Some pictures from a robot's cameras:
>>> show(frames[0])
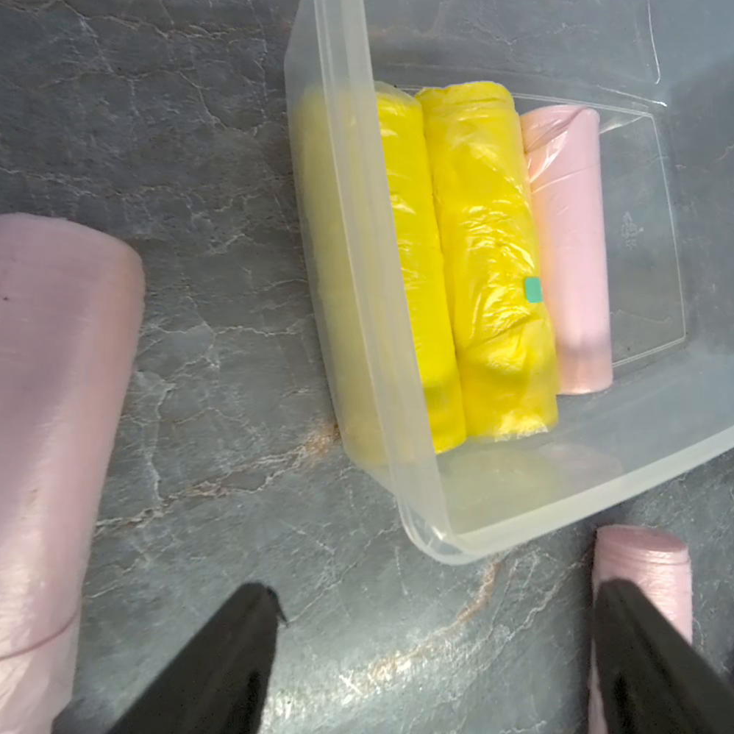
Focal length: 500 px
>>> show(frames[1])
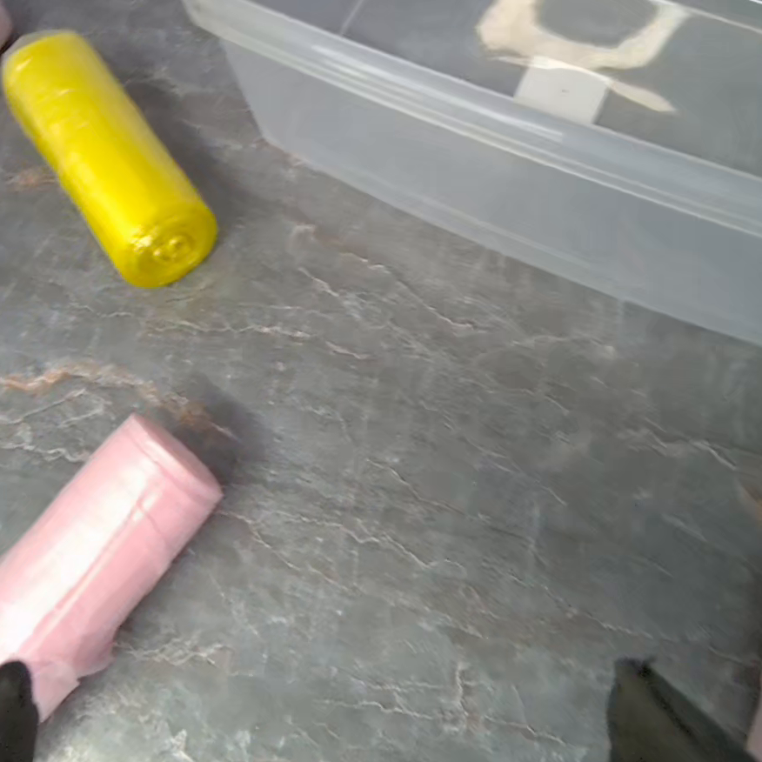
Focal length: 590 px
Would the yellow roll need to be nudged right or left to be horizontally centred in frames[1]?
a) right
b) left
a)
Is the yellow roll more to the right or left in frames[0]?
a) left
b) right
b)
